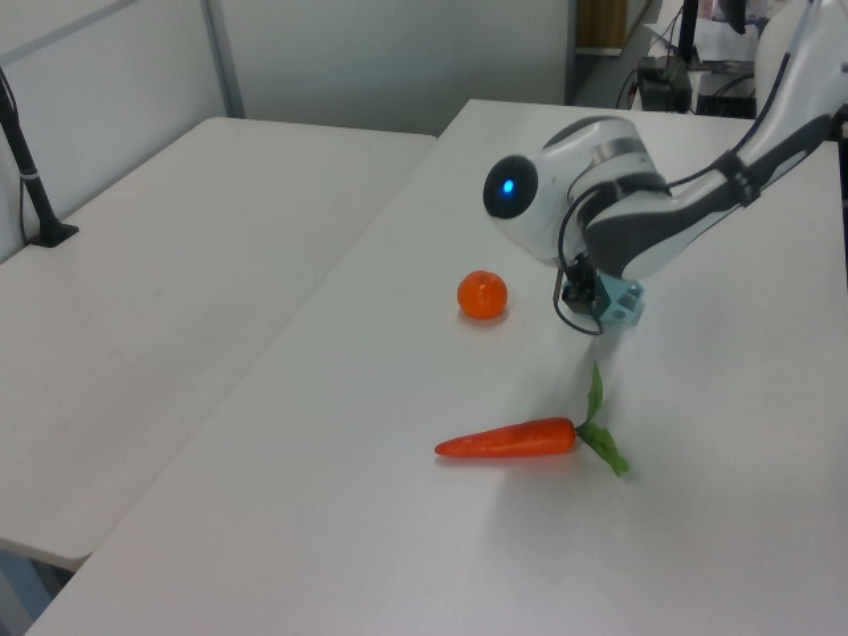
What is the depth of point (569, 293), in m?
1.052
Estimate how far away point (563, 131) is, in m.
0.887
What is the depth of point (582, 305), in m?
1.064
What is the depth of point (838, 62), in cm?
75.4
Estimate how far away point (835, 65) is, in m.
0.755
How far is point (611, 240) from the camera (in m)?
0.815
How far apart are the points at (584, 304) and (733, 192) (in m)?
0.310
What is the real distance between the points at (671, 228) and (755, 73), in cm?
17.6
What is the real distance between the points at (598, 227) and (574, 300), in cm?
23.1
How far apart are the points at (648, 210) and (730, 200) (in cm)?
7.9
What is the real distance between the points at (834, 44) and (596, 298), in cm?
45.3
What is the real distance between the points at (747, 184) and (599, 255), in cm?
15.6
